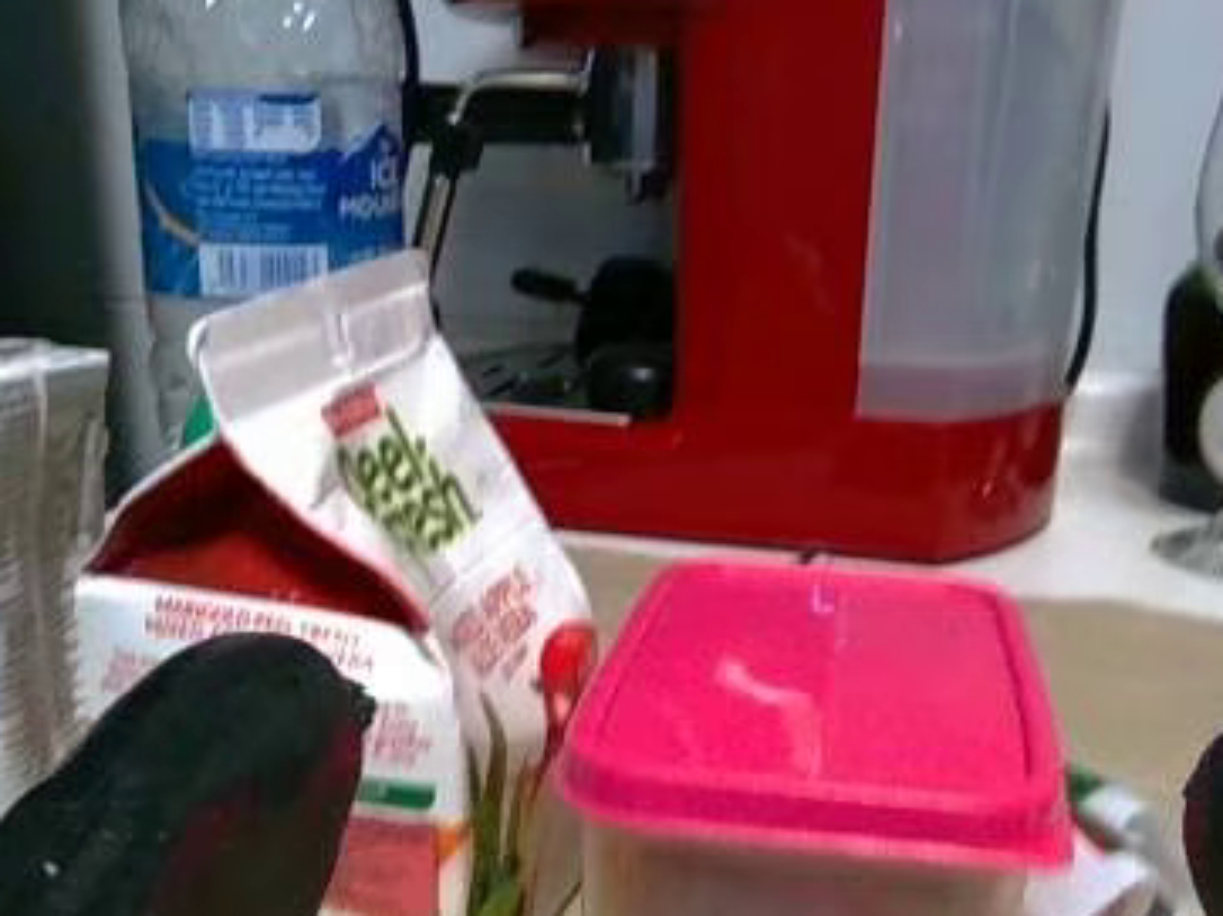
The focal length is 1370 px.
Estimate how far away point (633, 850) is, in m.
0.163
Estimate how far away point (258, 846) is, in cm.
8.2
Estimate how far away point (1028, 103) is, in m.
0.433
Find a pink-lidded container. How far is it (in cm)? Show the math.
Position in the image: (812, 880)
Opposite edges: (585, 868), (1022, 914)
Apparent size = sqrt((1022 - 585)^2 + (914 - 868)^2) = 439 px
Actual size: about 5.3 cm
Depth = focal length * actual size / apparent size = 1370 * 5.3 / 439 = 16.5 cm
